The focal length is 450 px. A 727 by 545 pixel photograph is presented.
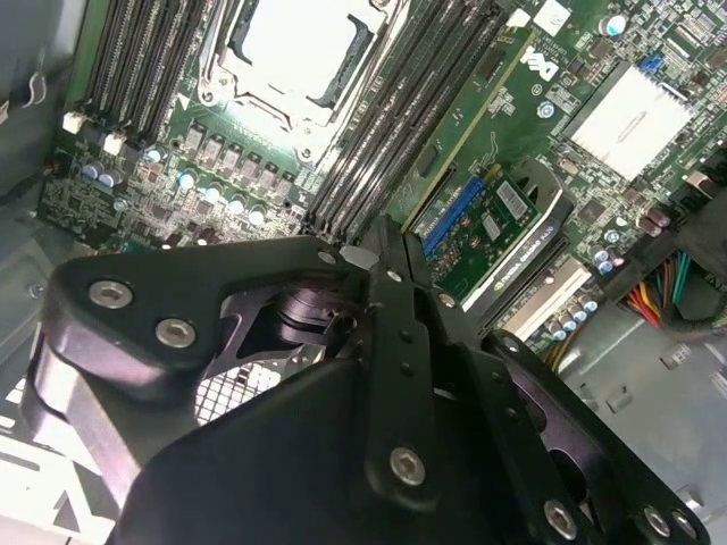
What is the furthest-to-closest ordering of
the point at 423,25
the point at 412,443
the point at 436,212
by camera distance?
the point at 436,212 → the point at 423,25 → the point at 412,443

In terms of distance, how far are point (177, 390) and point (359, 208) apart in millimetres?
194

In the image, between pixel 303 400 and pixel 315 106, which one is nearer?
pixel 303 400

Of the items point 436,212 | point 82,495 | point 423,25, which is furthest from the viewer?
point 436,212

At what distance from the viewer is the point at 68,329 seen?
0.067 metres

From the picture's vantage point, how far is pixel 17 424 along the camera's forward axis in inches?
6.44

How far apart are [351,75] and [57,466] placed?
20.4cm

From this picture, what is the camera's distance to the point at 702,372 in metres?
0.217

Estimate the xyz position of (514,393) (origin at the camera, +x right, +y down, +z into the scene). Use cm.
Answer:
(3.2, 2.6, 9.3)

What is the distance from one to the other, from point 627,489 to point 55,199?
296 mm

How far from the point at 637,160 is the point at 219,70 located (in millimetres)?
212

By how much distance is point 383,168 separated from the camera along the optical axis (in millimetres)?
241

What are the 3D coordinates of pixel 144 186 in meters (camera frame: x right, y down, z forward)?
(-0.121, -0.046, 0.251)

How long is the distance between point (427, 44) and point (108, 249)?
0.209 meters

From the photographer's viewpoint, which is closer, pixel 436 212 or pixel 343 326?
pixel 343 326

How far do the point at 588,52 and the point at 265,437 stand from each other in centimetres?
22.8

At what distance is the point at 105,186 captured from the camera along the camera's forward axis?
251mm

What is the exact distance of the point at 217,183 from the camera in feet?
0.813

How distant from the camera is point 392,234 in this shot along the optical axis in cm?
15.6

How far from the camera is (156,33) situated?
0.208 meters

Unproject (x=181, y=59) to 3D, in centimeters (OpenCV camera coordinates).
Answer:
(-8.7, -10.1, 21.4)

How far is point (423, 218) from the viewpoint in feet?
0.848
